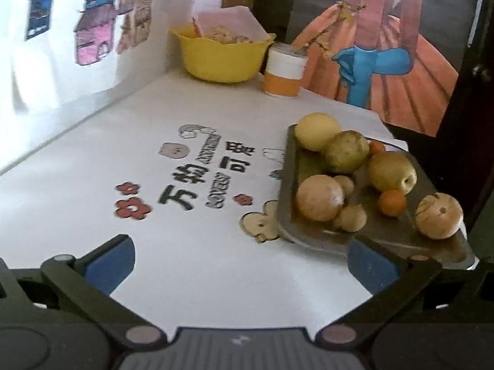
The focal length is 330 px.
Q1. If the robot grabbed at the view's centre and missed the yellow-green apple, on which side of the yellow-green apple did that attempt land, left or right?
A1. Left

Q2. Suppose I flip the picture like a mirror. Where does the orange-and-white cup land relative to the yellow-green apple: left or right?
A2. Right

